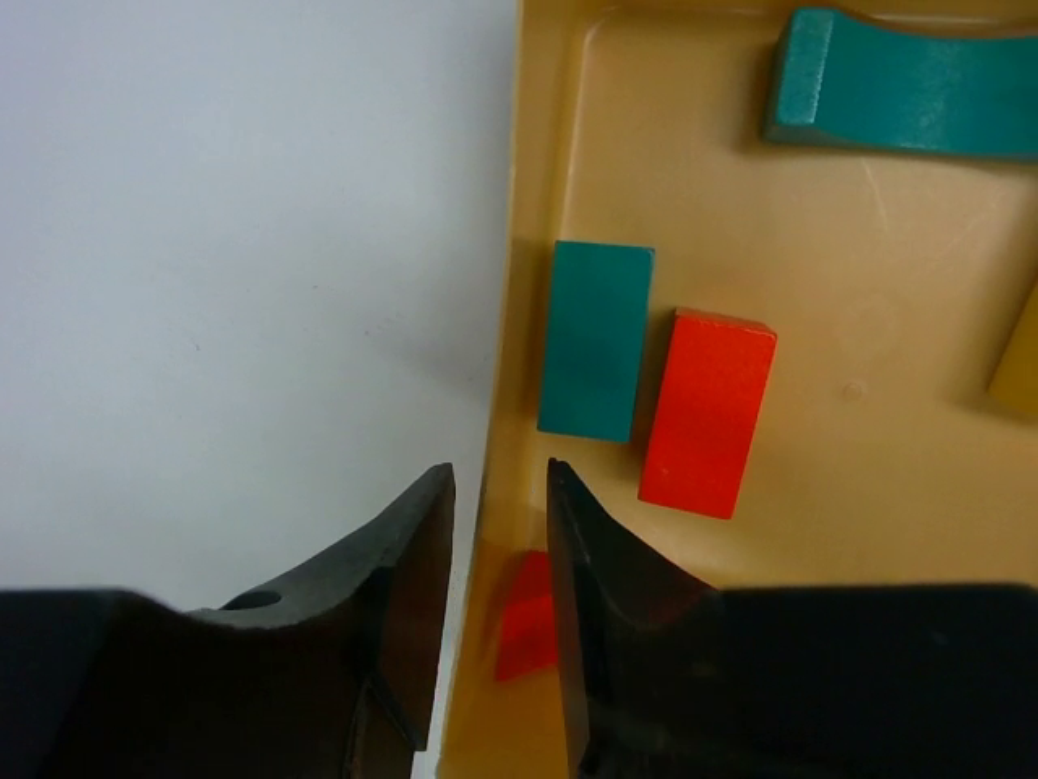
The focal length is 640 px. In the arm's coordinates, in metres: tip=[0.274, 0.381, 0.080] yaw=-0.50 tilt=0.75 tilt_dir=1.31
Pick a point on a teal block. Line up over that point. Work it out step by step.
Teal block: at (600, 279)
Where the gripper would land: (540, 432)
Error right in the picture ≈ 0.021 m
Error up in the picture ≈ 0.045 m
Picture right, in the arm's axes = (cos(yaw), sin(yaw)) = (cos(-0.50), sin(-0.50)) = (0.878, -0.479)
Picture up, in the arm's axes = (-sin(yaw), cos(yaw)) = (0.479, 0.878)
Move = error right * picture right + error up * picture up = 0.021 * (0.878, -0.479) + 0.045 * (0.479, 0.878) = (0.040, 0.029) m
Goal = tip + move = (0.274, 0.381) + (0.040, 0.029) = (0.314, 0.410) m
Distance to move = sqrt(0.040^2 + 0.029^2) = 0.049 m
Lined up before moving (within 0.02 m)? 0.049 >= 0.02, so no
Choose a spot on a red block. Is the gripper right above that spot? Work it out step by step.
Red block: at (719, 357)
Where the gripper would land: (540, 432)
Error right in the picture ≈ 0.050 m
Error up in the picture ≈ 0.025 m
Picture right, in the arm's axes = (cos(yaw), sin(yaw)) = (cos(-0.50), sin(-0.50)) = (0.878, -0.479)
Picture up, in the arm's axes = (-sin(yaw), cos(yaw)) = (0.479, 0.878)
Move = error right * picture right + error up * picture up = 0.050 * (0.878, -0.479) + 0.025 * (0.479, 0.878) = (0.056, -0.002) m
Goal = tip + move = (0.274, 0.381) + (0.056, -0.002) = (0.330, 0.379) m
Distance to move = sqrt(0.056^2 + (-0.002)^2) = 0.056 m
Lined up (within 0.02 m)? 0.056 >= 0.02, so no
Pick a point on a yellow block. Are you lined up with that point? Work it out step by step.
Yellow block: at (1014, 385)
Where the gripper would land: (540, 432)
Error right in the picture ≈ 0.126 m
Error up in the picture ≈ 0.017 m
Picture right, in the arm's axes = (cos(yaw), sin(yaw)) = (cos(-0.50), sin(-0.50)) = (0.878, -0.479)
Picture up, in the arm's axes = (-sin(yaw), cos(yaw)) = (0.479, 0.878)
Move = error right * picture right + error up * picture up = 0.126 * (0.878, -0.479) + 0.017 * (0.479, 0.878) = (0.119, -0.045) m
Goal = tip + move = (0.274, 0.381) + (0.119, -0.045) = (0.393, 0.336) m
Distance to move = sqrt(0.119^2 + (-0.045)^2) = 0.127 m
Lined up (within 0.02 m)? 0.127 >= 0.02, so no
